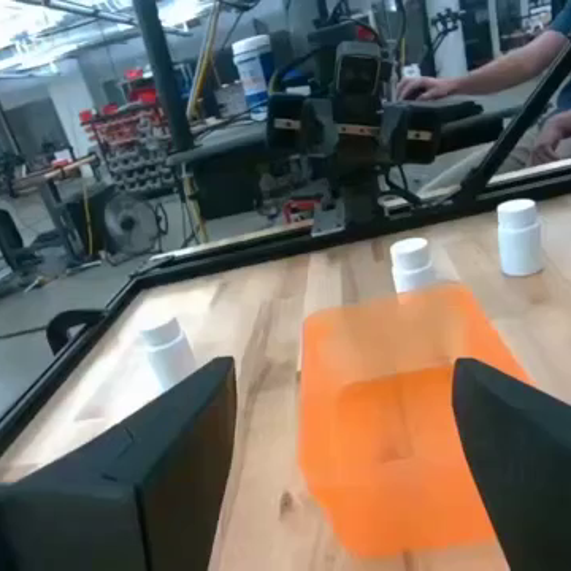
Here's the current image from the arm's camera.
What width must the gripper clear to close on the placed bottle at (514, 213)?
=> About 0.039 metres.
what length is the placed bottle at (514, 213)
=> About 0.078 metres.
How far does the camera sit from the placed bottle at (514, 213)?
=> About 0.508 metres.
